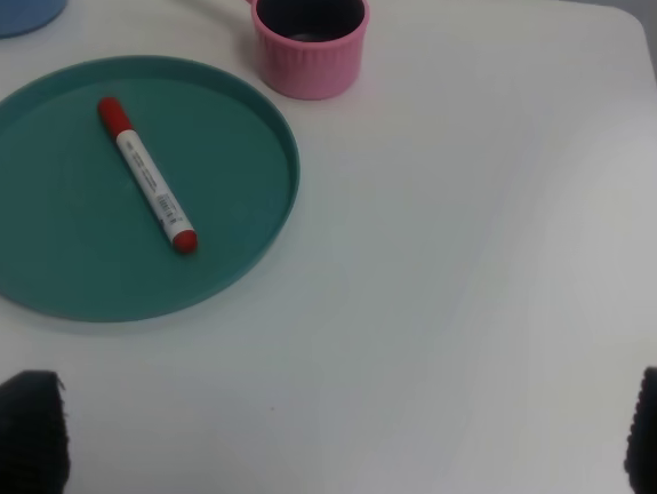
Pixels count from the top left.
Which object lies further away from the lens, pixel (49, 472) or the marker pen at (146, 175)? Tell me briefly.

The marker pen at (146, 175), by depth.

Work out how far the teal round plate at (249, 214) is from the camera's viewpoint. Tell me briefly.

The teal round plate at (249, 214) sits about 18.8 inches away.

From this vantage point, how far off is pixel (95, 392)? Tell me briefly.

That's 15.6 inches.

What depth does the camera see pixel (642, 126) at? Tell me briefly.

Approximately 22.7 inches.

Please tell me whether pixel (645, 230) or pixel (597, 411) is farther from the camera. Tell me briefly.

The more distant is pixel (645, 230).

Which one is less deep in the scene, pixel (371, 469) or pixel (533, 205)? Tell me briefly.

That's pixel (371, 469).

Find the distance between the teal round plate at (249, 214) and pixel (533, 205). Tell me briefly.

Estimated: 8.2 inches.

